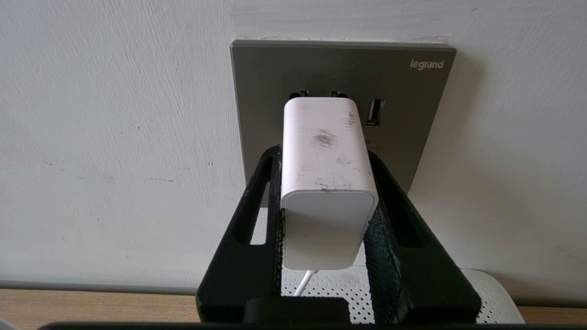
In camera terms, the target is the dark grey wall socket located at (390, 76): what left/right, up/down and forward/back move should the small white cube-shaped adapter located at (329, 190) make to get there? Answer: 3.0 cm right, 4.6 cm up, 3.4 cm forward
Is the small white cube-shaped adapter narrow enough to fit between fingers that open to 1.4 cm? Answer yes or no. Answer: No
